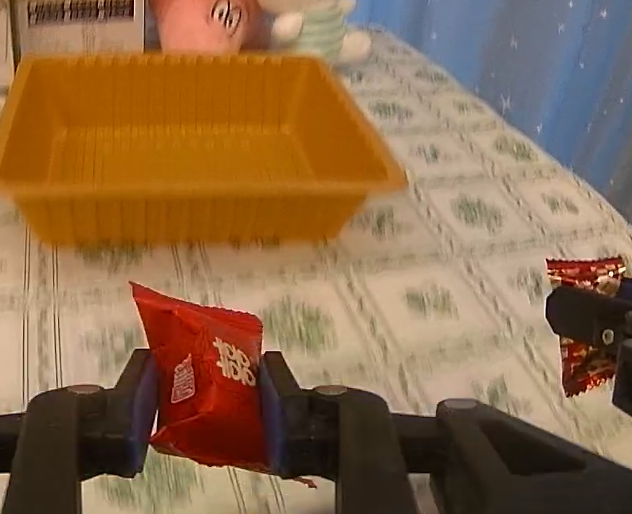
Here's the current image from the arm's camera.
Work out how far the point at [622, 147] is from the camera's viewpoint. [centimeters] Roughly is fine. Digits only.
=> 117
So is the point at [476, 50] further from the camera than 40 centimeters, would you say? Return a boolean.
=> True
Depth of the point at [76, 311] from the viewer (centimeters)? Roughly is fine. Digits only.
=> 35
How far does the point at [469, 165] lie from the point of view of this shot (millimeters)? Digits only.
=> 561
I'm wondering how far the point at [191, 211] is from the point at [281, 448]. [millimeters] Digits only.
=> 290
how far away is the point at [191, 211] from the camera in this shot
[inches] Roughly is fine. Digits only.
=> 15
